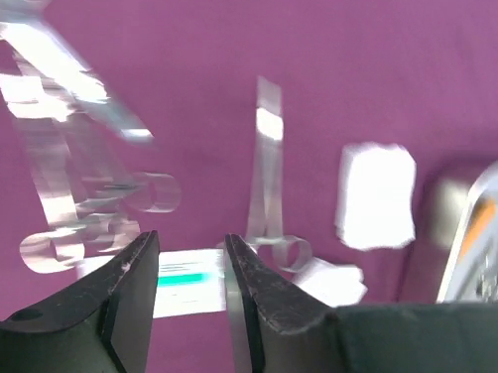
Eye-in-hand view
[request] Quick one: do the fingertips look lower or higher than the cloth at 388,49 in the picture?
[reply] The fingertips are lower in the picture.
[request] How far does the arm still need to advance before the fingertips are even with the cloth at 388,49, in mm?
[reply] 164 millimeters from the fingertips.
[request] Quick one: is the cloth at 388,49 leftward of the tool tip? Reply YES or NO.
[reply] NO
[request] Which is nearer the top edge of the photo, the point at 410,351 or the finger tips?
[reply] The finger tips are closer to the top edge than the point at 410,351.
